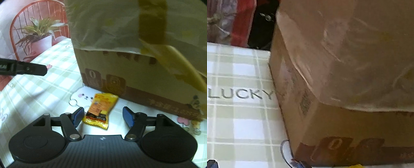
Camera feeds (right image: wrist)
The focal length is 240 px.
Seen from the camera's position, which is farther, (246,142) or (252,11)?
(252,11)

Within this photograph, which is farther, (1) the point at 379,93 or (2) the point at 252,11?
(2) the point at 252,11

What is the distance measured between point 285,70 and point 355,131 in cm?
11.4

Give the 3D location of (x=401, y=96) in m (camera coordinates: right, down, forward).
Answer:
(0.083, 0.009, 0.205)

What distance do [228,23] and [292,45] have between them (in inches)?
22.17

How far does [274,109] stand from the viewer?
304mm

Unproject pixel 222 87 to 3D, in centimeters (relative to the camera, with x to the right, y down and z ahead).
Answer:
(-11.7, 0.4, 30.5)

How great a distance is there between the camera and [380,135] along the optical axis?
0.786 feet

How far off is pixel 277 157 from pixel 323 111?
0.086m

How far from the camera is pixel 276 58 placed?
1.091ft

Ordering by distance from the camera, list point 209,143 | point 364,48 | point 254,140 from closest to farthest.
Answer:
point 364,48 < point 209,143 < point 254,140

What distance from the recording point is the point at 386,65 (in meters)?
0.179

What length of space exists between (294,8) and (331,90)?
4.71 inches

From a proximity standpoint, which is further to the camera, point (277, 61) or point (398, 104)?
point (277, 61)

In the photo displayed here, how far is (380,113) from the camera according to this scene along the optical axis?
21.6cm

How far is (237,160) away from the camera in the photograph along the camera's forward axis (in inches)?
8.84

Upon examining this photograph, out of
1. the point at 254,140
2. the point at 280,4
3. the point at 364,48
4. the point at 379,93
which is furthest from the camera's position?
the point at 280,4

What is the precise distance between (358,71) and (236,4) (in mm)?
649

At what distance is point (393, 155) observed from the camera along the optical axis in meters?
0.276

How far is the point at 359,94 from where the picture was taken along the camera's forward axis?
193 mm

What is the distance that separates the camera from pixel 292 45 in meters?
0.245

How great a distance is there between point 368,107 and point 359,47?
0.205ft

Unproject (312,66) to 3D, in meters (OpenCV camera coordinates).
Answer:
(0.002, -0.015, 0.202)
